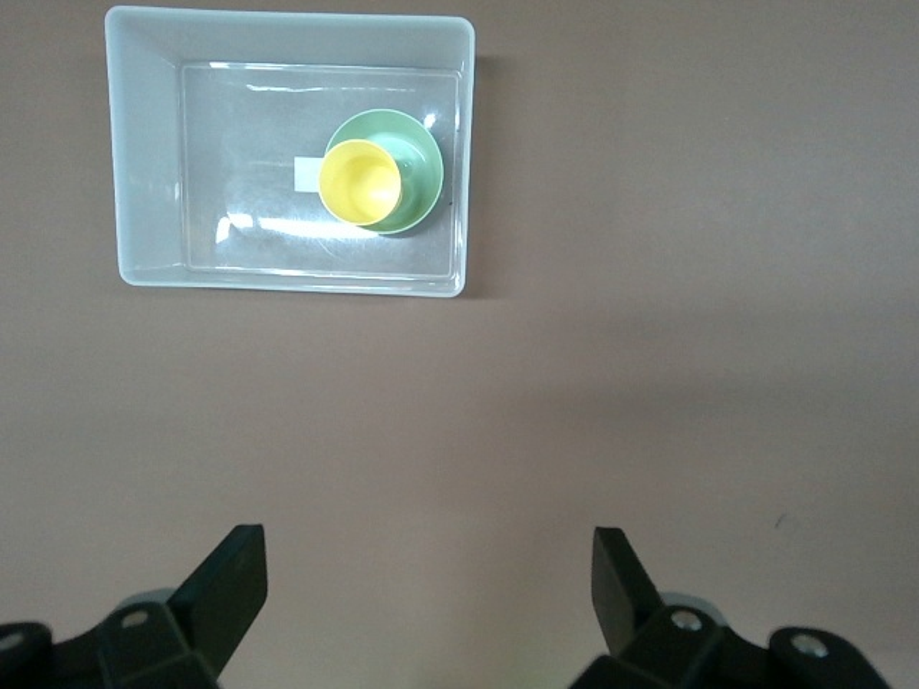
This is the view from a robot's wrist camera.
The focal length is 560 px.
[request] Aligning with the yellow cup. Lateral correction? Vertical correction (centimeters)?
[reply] Shift 8.9 cm left and 19.7 cm up.
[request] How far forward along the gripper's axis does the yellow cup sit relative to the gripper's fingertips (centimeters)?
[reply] It's 37.7 cm.
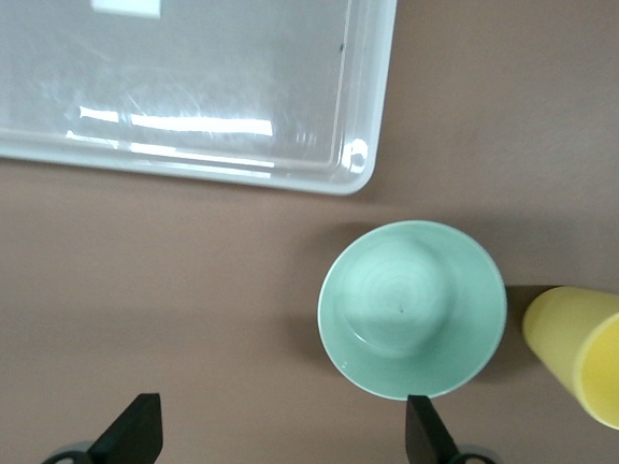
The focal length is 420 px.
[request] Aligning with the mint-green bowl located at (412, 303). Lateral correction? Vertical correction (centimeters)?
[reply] Shift 8.6 cm right and 1.9 cm up.
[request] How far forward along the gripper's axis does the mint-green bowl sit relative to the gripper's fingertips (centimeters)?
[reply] It's 14.6 cm.
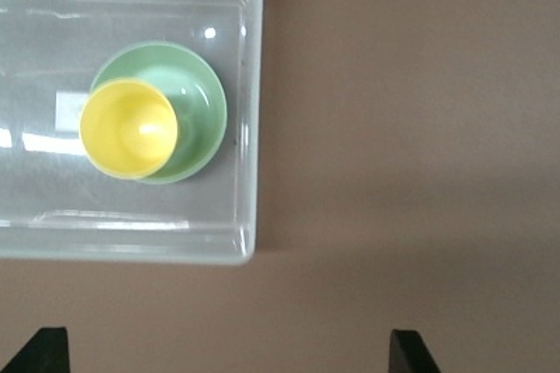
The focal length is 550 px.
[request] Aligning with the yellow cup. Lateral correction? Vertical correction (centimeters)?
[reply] Shift 9.9 cm left and 6.6 cm up.
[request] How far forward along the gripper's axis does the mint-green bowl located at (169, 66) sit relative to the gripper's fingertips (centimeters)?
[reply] It's 34.5 cm.
